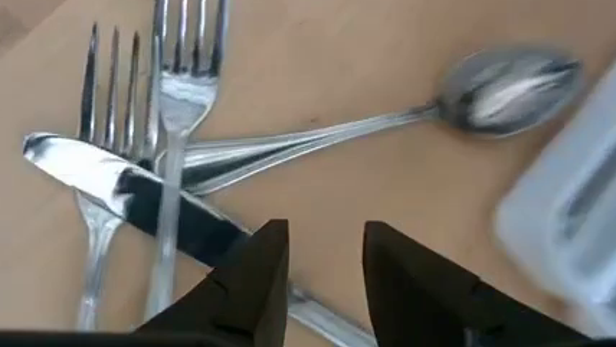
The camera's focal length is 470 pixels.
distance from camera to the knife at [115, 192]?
16.5 cm
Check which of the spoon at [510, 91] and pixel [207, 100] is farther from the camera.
the spoon at [510, 91]
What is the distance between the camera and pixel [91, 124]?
16.5 cm
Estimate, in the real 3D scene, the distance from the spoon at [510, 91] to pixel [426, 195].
5.9 cm
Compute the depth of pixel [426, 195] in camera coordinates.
20.5 cm
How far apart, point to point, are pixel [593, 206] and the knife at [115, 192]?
20.1 cm
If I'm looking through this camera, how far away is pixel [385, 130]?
20.0 cm
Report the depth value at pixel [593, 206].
21.4 cm
